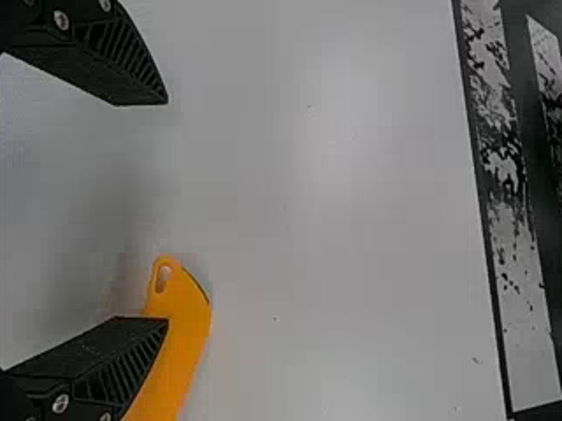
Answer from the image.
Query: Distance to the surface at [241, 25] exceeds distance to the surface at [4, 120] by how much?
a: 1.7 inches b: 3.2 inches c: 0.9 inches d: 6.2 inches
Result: b
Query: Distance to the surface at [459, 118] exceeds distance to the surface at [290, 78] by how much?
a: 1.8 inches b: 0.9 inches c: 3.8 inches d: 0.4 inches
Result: c
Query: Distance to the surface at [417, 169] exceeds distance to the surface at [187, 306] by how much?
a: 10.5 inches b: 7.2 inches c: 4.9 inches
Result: c
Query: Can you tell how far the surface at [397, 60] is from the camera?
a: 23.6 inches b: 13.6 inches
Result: b
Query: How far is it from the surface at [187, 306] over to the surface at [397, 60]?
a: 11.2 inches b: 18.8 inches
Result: a
